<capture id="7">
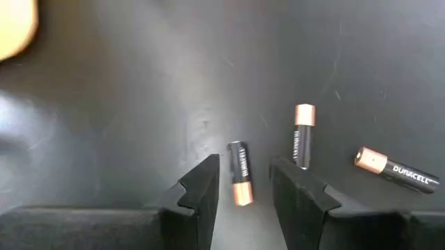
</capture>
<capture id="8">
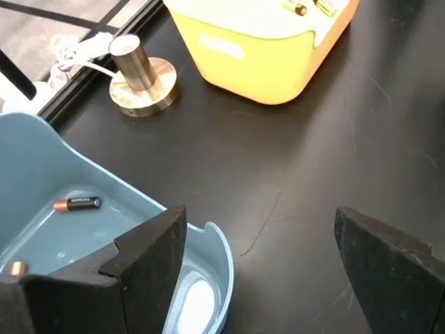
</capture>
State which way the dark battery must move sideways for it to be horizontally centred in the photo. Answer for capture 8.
right
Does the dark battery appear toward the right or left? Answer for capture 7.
right
